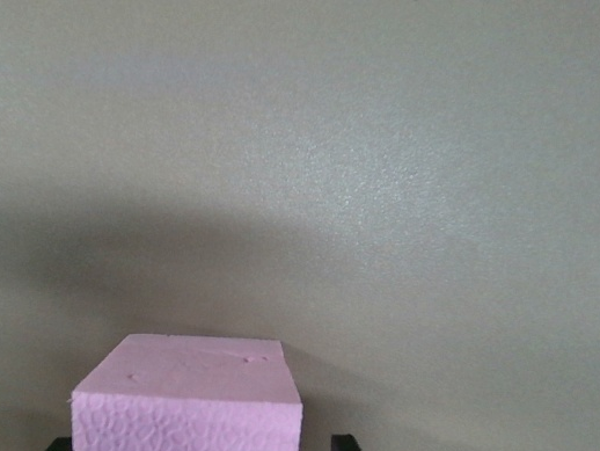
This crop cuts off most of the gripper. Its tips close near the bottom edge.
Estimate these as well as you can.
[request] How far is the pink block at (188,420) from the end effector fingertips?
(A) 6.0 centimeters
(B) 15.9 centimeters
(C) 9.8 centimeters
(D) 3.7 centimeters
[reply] (A) 6.0 centimeters
